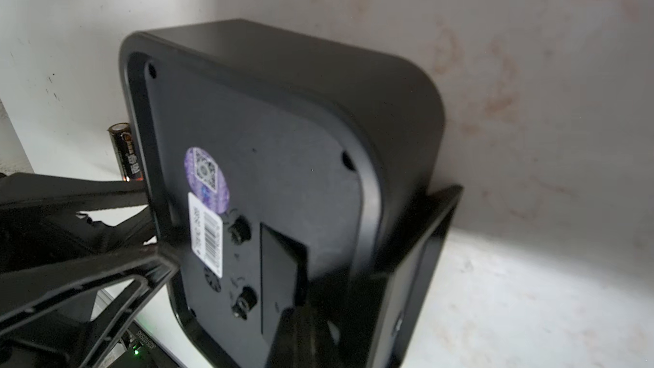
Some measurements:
gripper-frame in-plane fingertip move to the round purple sticker located at (x=202, y=169): Left by 3.1 centimetres, up by 3.4 centimetres
the battery located at (x=121, y=137) sideways correction: Left by 11.5 centimetres
